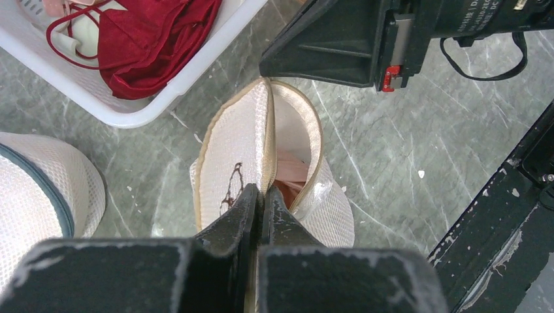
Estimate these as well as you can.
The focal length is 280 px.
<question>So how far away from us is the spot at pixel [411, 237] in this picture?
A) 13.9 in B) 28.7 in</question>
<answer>A) 13.9 in</answer>
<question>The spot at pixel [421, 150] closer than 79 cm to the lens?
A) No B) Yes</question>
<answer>B) Yes</answer>
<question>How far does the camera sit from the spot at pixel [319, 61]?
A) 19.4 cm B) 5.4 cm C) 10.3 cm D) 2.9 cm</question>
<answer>A) 19.4 cm</answer>
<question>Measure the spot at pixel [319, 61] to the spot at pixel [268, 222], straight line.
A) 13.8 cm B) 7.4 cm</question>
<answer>A) 13.8 cm</answer>
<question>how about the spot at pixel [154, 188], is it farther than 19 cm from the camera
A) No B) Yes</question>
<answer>B) Yes</answer>
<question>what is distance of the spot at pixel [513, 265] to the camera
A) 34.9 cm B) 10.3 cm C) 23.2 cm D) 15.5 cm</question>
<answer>A) 34.9 cm</answer>
